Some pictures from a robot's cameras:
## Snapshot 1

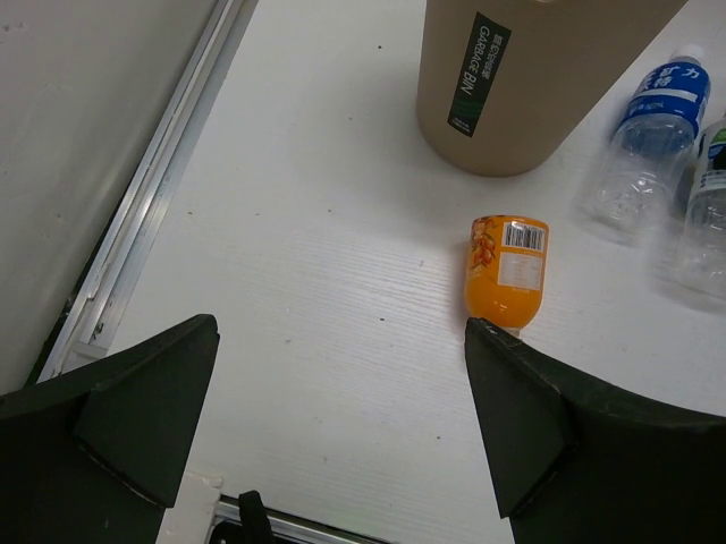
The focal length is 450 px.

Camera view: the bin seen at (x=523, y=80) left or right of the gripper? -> right
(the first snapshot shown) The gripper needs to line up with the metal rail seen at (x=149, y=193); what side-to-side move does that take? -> left by 21.3 centimeters
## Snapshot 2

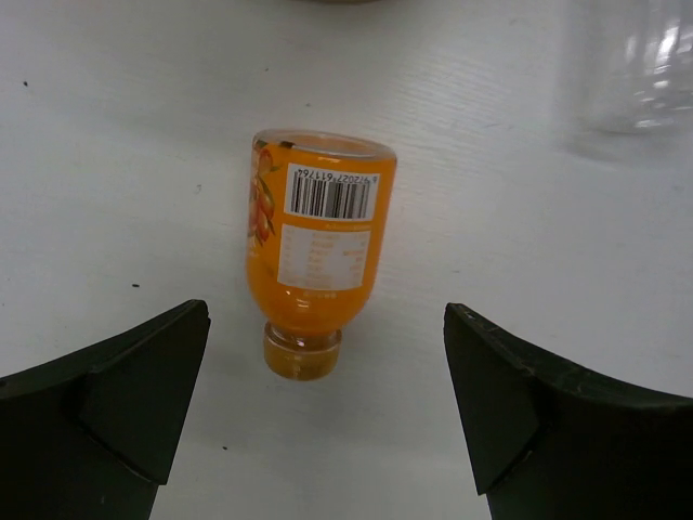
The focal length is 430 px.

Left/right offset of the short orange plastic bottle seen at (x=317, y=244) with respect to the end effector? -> left by 0.3 centimeters
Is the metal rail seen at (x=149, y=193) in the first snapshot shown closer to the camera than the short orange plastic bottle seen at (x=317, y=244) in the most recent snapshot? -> nope
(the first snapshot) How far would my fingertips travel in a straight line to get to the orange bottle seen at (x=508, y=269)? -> roughly 23.7 centimeters
